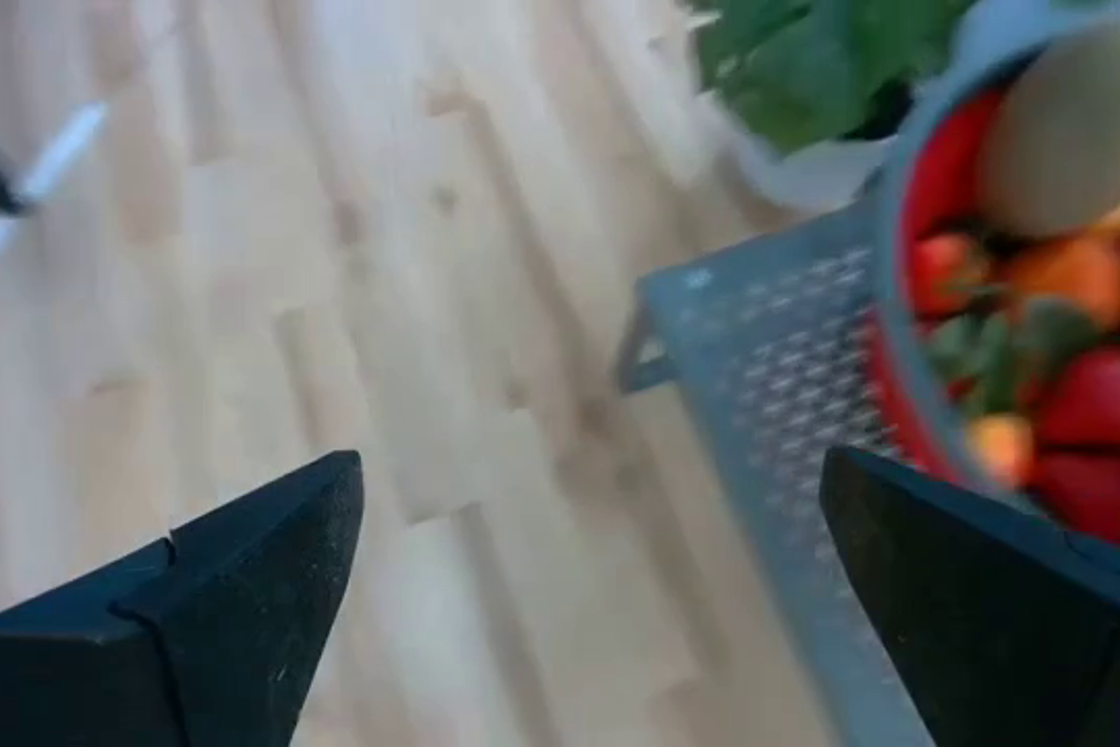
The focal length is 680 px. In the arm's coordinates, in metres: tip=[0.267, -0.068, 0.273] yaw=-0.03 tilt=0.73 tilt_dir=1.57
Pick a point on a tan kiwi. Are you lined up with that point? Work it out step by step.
Tan kiwi: at (1104, 100)
Going straight down, the gripper lands at: (582, 588)
Gap right in the picture ≈ 0.155 m
Gap up in the picture ≈ 0.126 m
Picture right, in the arm's axes = (cos(yaw), sin(yaw)) = (cos(-0.03), sin(-0.03)) = (1.000, -0.030)
Picture up, in the arm's axes = (-sin(yaw), cos(yaw)) = (0.030, 1.000)
Move = gap right · picture right + gap up · picture up = 0.155 · (1.000, -0.030) + 0.126 · (0.030, 1.000) = (0.159, 0.121) m
Goal = tip + move = (0.267, -0.068) + (0.159, 0.121) = (0.426, 0.053) m
Distance to move = √(0.159² + 0.121²) = 0.200 m
Lined up (within 0.02 m)? 0.200 ≥ 0.02, so no
